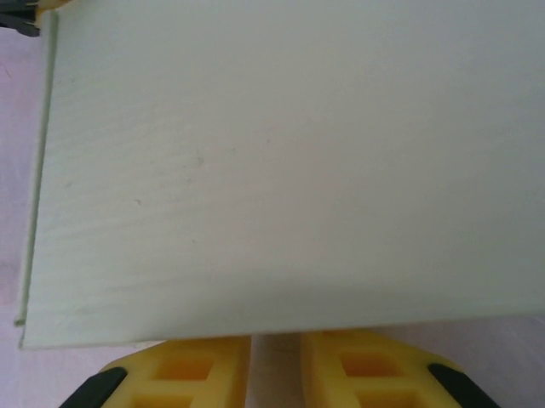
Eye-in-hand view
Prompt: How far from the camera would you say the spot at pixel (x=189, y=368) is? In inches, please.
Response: Roughly 3 inches from the viewpoint.

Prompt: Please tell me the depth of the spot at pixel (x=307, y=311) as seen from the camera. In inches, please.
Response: I'd estimate 2 inches.

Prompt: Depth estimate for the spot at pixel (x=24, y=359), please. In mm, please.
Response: It's roughly 135 millimeters from the lens.

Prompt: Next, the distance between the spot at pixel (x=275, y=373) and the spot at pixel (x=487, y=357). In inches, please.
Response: About 2 inches.

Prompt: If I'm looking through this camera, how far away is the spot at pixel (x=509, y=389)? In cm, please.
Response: I'd estimate 7 centimeters.

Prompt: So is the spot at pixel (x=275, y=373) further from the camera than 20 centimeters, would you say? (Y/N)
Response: N

